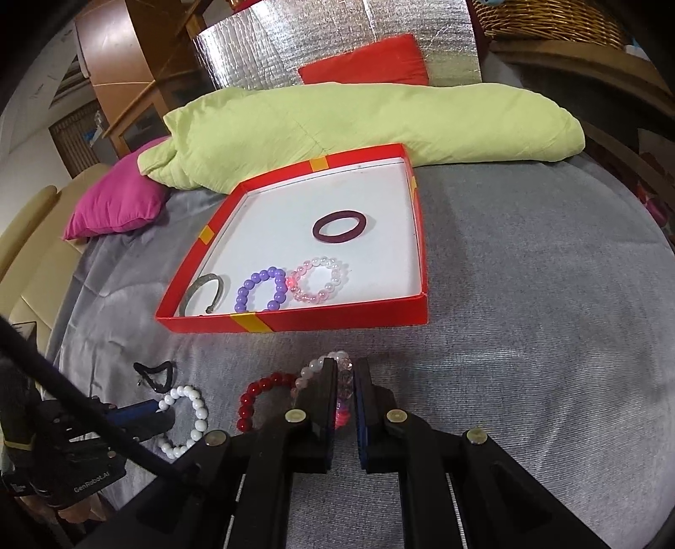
Q: Distance of the soft grey blanket at (x=527, y=295) from the lens (inches)? Format: JSON
A: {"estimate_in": 6.2}
Q: Depth of the rumpled lime-green quilt at (x=359, y=123) from the viewer (inches)? Format: JSON
A: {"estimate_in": 12.2}
Q: What's the extra depth of the point at (x=282, y=79) beyond the point at (x=506, y=350) (inches)? Format: JSON
A: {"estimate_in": 21.5}
Q: Checking: how far is the point at (x=365, y=255) from my camera right now (inches)? Format: JSON
A: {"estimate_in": 8.6}
